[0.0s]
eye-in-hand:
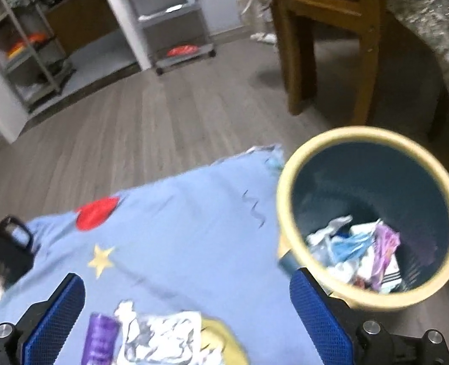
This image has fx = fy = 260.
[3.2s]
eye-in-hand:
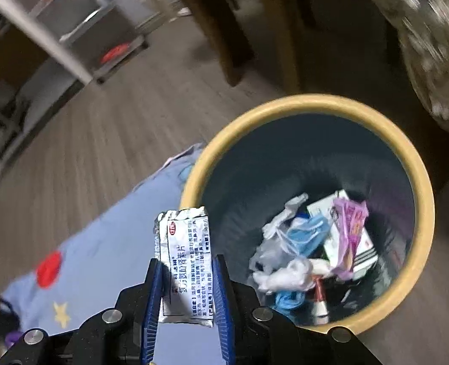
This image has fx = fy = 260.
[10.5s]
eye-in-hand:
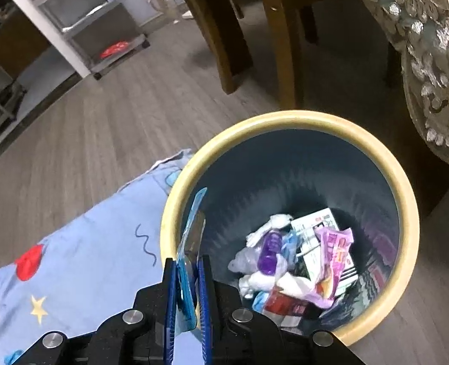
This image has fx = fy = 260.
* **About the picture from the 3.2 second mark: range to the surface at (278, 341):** 6 centimeters.
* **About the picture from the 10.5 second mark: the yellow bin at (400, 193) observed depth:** 21 centimeters.
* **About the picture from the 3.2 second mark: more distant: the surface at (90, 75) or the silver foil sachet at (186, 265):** The surface at (90, 75).
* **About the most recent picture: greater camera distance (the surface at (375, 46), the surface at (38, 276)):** The surface at (375, 46).
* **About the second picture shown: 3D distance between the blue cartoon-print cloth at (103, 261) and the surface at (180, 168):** 17 centimeters.
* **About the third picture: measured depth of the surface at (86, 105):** 108 centimeters.
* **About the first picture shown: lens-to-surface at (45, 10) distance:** 210 centimeters.
